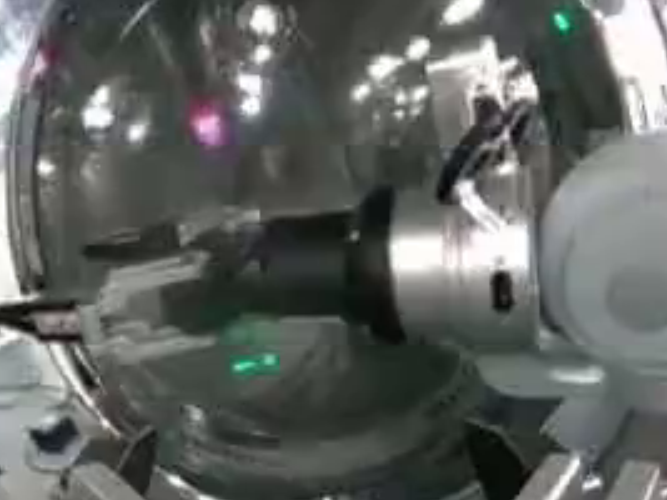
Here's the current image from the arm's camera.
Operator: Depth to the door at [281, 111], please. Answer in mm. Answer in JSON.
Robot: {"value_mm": 545}
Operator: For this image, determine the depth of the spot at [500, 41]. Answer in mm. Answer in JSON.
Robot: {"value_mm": 600}
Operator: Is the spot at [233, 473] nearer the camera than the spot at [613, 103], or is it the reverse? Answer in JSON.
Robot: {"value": "spot at [233, 473]"}
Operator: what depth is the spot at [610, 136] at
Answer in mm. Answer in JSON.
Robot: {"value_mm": 615}
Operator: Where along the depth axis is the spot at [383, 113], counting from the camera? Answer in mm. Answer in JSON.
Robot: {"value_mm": 571}
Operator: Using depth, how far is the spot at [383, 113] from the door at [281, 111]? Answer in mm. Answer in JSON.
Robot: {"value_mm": 74}
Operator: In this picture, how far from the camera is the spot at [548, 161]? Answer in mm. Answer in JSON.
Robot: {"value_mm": 619}
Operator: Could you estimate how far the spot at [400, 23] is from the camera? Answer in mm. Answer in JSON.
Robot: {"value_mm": 577}
